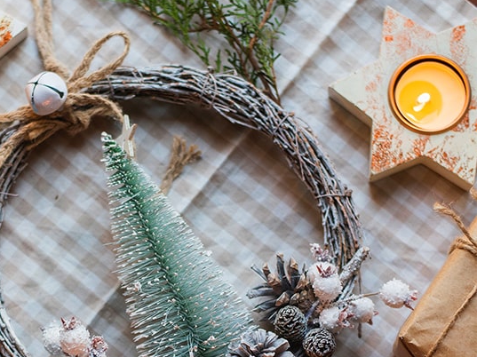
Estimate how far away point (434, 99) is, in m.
0.705
